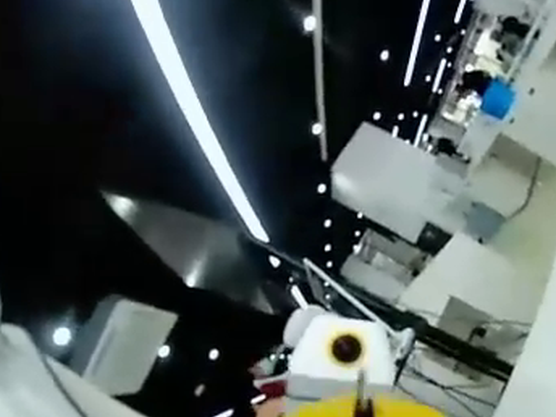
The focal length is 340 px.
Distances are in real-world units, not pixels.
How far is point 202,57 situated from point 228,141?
915 millimetres

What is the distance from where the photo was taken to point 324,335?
0.222 metres

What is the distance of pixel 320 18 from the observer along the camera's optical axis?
9.015ft

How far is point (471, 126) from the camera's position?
9.857 feet

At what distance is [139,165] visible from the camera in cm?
242.3

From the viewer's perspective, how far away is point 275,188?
418.5 cm

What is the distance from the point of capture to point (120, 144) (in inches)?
86.40

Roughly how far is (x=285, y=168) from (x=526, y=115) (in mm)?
2755

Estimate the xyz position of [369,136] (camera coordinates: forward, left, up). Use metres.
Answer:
(4.844, -1.317, 1.091)

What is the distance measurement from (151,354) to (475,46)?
610.9 cm

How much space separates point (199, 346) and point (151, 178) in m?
2.578

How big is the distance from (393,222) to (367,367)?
15.660ft

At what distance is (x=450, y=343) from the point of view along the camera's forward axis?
70.0 centimetres

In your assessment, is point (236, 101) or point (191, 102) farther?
point (236, 101)

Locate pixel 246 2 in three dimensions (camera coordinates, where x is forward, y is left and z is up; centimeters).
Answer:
(231.2, 34.8, 160.8)

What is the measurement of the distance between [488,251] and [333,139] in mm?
3259

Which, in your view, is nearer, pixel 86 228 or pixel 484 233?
pixel 86 228

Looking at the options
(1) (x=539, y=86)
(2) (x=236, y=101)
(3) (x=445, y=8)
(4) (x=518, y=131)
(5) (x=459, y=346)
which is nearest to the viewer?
(5) (x=459, y=346)

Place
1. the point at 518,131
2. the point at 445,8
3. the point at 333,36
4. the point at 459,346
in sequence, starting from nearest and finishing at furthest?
the point at 459,346 < the point at 518,131 < the point at 333,36 < the point at 445,8

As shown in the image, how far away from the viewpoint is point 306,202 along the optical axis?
501.8 cm

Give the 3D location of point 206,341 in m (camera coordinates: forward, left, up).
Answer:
(4.237, 1.036, -1.723)

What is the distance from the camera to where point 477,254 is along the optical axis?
1.780 meters

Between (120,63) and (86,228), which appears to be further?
(86,228)
